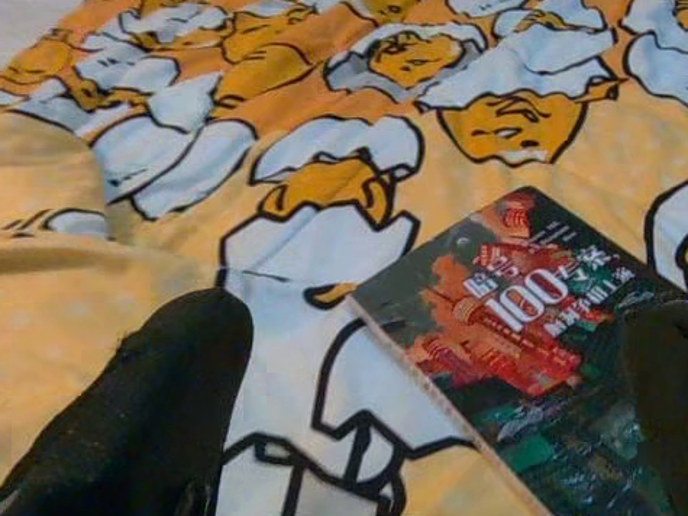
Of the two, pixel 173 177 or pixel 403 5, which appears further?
pixel 403 5

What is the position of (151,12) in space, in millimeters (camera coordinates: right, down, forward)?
(-281, -360, 897)

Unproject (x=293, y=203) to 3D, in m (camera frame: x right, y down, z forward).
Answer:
(-0.036, -0.039, 0.432)

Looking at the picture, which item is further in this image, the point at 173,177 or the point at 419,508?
the point at 173,177

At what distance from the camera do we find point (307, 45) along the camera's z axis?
0.673m

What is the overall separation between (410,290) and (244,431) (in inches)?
4.51

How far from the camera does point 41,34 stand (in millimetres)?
938

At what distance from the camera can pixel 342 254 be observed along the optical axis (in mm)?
383

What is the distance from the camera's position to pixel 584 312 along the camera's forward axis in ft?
0.985

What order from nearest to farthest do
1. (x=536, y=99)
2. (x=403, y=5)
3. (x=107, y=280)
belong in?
(x=107, y=280) < (x=536, y=99) < (x=403, y=5)

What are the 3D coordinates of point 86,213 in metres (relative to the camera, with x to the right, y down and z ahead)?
(-0.168, -0.028, 0.398)

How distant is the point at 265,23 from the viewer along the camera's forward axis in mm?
787

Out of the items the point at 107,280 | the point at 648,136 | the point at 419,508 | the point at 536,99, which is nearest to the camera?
the point at 419,508

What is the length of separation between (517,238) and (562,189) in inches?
3.29

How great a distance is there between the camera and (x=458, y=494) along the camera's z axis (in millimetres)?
249

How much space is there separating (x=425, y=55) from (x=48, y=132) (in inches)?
14.30

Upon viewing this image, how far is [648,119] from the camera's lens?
0.442 metres

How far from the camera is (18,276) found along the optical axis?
1.072ft

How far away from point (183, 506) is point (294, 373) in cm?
23.0

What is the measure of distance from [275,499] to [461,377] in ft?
0.339

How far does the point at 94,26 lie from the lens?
887 mm

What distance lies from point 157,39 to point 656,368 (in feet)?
2.686
